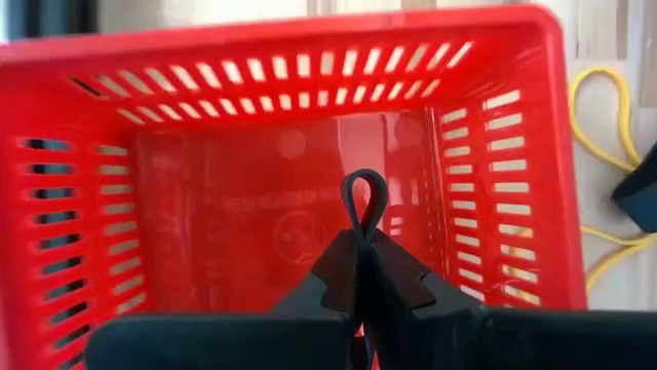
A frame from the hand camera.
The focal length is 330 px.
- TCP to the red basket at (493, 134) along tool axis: 13 mm
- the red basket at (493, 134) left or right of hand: Right
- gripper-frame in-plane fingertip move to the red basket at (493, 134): Right: 44 mm / up: 35 mm
